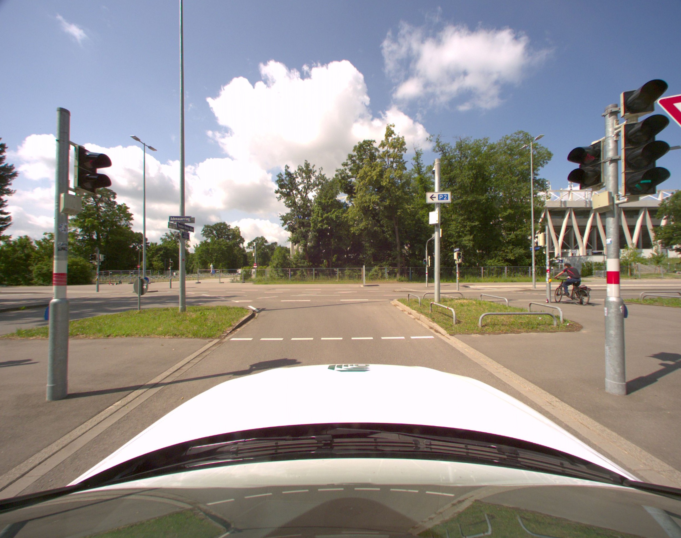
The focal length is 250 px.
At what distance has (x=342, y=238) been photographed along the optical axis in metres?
39.8

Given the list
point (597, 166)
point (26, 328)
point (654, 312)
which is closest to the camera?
point (597, 166)

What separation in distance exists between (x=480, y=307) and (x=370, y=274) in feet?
94.9

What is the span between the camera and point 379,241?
42168mm

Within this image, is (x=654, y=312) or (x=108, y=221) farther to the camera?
(x=108, y=221)

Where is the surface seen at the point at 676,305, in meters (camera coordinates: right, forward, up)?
(13.08, 10.07, -1.48)

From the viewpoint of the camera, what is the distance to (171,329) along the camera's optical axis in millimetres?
6358

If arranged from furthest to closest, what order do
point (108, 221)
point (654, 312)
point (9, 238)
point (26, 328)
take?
point (108, 221)
point (9, 238)
point (654, 312)
point (26, 328)

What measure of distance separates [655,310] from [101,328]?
56.5ft

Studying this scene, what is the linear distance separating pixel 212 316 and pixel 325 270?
31.8 metres

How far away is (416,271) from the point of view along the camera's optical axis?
4004 centimetres

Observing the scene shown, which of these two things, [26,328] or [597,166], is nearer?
[597,166]

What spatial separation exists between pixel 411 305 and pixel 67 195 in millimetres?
9335

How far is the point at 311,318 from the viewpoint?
8110mm

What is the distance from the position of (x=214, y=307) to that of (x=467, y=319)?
880 cm

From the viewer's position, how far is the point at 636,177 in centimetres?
283

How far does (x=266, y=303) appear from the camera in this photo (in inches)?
470

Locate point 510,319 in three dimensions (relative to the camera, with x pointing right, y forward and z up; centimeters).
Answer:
(449, 692, -138)

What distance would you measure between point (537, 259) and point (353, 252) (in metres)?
27.6

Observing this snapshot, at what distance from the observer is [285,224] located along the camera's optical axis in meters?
39.3

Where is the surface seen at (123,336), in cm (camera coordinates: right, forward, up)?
(-523, 601, -160)

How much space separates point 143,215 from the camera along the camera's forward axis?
2097 cm
